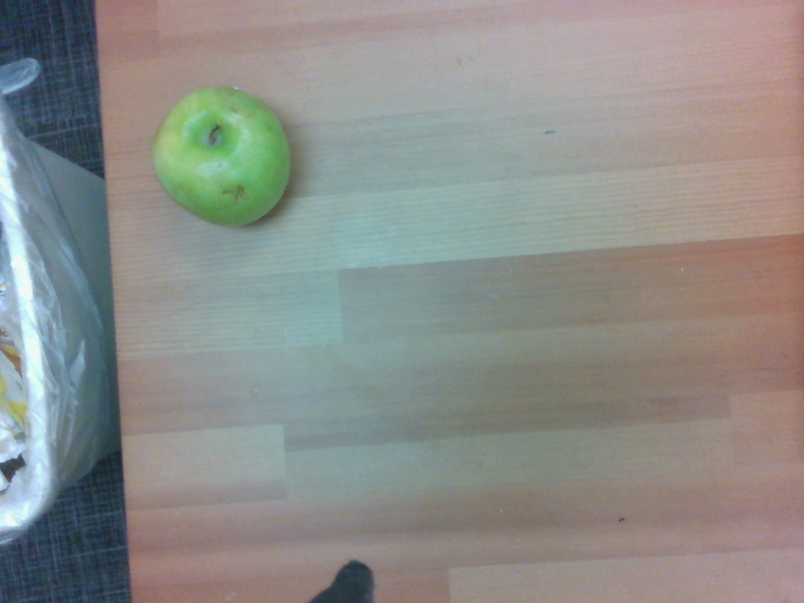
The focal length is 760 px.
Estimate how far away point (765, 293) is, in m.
0.435
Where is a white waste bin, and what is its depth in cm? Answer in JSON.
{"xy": [37, 352], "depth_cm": 52.6}
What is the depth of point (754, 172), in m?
0.437
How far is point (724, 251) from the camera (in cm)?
43.7
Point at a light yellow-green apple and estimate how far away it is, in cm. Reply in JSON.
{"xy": [221, 155], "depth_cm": 38.6}
